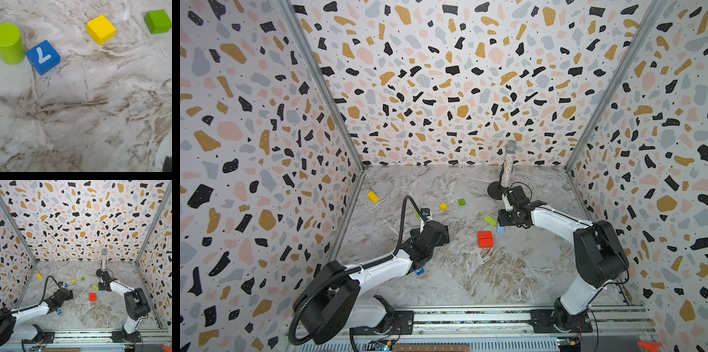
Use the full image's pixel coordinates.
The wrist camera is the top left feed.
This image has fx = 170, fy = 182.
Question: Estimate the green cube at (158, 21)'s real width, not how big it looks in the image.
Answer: 3.4 centimetres

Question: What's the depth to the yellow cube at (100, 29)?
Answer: 23.2 centimetres

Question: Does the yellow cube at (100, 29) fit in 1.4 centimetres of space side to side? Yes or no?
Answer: No

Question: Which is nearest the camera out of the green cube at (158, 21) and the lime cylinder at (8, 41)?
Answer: The lime cylinder

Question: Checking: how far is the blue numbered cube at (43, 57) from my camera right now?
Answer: 20.2 centimetres

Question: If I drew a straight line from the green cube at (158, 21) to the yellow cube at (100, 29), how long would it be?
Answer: 9.1 centimetres

